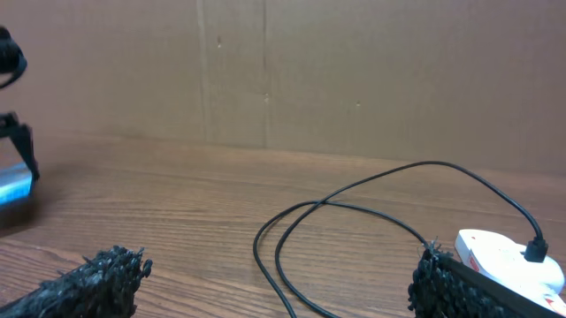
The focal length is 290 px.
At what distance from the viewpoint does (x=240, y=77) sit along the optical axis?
619 mm

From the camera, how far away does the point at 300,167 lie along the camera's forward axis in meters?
0.580

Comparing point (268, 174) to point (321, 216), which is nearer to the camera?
point (321, 216)

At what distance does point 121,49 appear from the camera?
0.652 meters

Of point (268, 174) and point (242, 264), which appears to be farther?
point (268, 174)

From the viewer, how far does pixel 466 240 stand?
0.341 m

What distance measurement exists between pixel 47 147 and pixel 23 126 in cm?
32.1

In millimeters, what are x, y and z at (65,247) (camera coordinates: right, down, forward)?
(-280, 118, 370)

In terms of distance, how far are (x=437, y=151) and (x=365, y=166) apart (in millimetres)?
154

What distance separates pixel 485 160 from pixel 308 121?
1.210 feet

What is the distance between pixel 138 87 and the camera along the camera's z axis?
0.680 m

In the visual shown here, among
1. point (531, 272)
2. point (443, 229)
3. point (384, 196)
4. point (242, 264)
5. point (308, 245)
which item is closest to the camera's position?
point (531, 272)

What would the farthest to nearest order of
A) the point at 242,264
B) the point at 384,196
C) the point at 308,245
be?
the point at 384,196
the point at 308,245
the point at 242,264

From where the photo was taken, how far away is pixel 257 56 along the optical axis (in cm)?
59.4

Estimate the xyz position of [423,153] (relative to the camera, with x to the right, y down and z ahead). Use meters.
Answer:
(0.299, -0.009, 0.598)

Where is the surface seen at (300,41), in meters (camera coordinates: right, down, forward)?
(0.040, -0.231, 0.566)

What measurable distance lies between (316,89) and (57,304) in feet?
1.883

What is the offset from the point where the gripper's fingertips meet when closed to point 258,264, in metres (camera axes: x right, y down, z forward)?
(-0.025, 0.092, 0.244)

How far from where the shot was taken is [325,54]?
56.6 centimetres

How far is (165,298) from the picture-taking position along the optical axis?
0.988 feet

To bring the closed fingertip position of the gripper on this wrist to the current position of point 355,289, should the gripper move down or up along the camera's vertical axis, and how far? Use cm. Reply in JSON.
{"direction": "down", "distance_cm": 10.9}

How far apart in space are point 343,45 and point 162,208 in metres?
0.440

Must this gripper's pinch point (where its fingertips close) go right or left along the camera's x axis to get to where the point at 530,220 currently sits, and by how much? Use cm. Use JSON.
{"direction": "right", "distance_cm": 23.5}

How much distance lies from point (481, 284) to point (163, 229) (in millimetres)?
403

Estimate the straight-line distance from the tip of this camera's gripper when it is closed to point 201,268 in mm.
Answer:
279

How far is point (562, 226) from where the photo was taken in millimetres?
410
